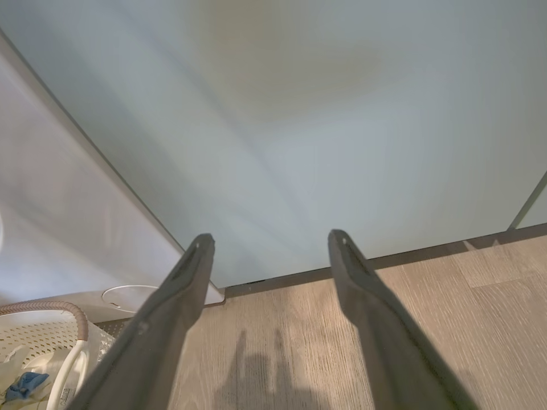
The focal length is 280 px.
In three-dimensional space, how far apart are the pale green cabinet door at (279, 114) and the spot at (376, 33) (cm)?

8.2 centimetres

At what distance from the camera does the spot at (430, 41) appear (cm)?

18.0 centimetres

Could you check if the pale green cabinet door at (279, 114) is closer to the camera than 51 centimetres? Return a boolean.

true

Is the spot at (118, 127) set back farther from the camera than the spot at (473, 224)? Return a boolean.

false

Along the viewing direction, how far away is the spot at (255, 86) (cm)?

19.1 centimetres

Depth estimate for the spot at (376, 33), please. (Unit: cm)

17.3 centimetres

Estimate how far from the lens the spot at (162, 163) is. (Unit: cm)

23.2 centimetres

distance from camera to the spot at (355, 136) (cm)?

23.3 centimetres

